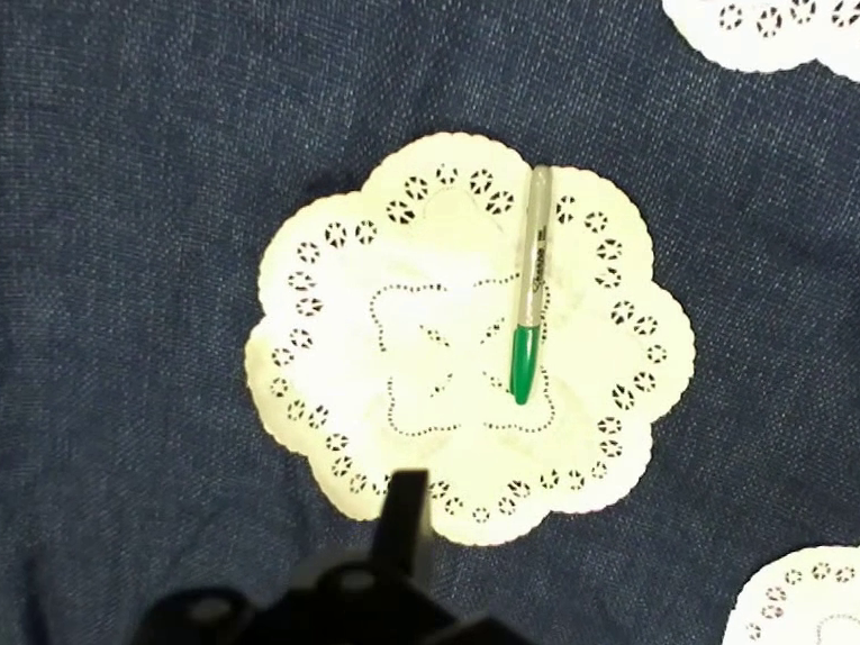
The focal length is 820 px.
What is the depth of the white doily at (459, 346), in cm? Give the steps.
Real size: about 24.4 cm
Opposite edges: (270, 432), (651, 260)
Apparent size = sqrt((651 - 270)^2 + (432 - 260)^2) = 418 px
Depth = focal length * real size / apparent size = 820 * 24.4 / 418 = 47.9 cm
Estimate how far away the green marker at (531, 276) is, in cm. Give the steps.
Real size: about 13.4 cm
Opposite edges: (520, 404), (542, 166)
Apparent size = sqrt((542 - 520)^2 + (404 - 166)^2) = 239 px
Depth = focal length * real size / apparent size = 820 * 13.4 / 239 = 46.0 cm
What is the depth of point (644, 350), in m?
0.46
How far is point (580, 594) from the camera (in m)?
0.55
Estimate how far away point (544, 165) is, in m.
0.42
